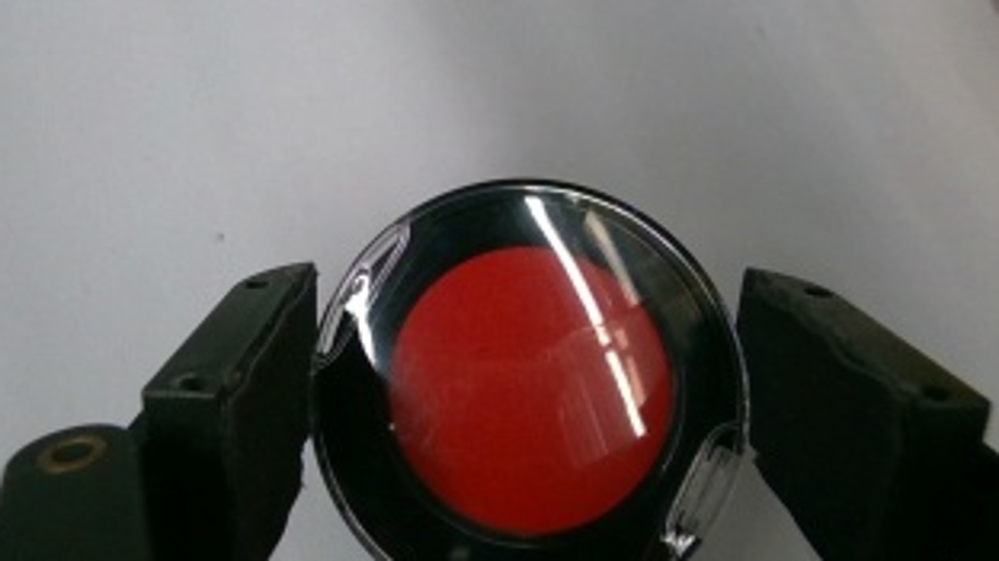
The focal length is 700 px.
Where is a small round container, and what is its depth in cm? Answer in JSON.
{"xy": [529, 379], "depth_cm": 8.3}
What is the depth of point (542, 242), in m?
0.086
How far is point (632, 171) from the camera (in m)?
0.146
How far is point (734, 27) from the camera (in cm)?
15.5
